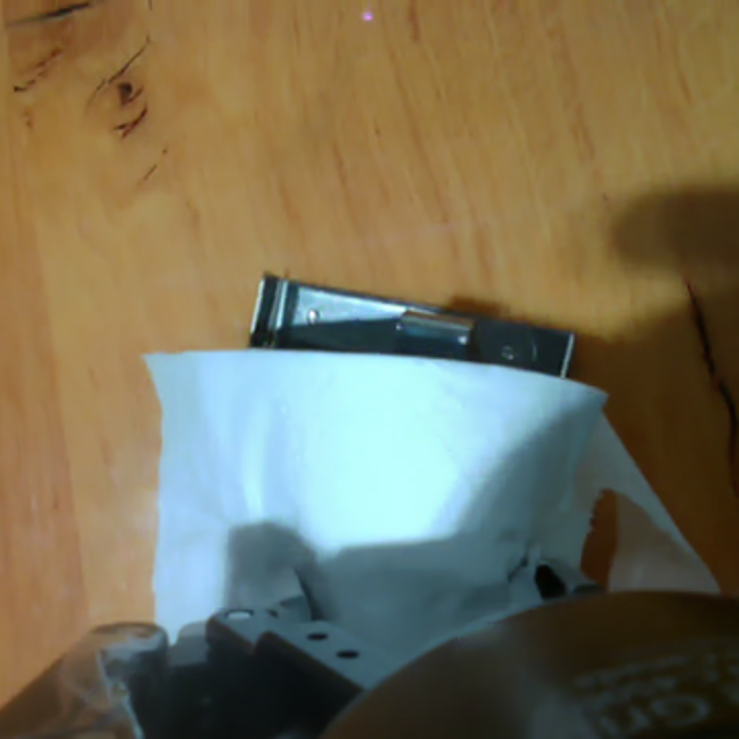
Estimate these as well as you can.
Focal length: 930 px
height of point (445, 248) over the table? 0.000 m
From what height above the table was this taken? 0.318 m
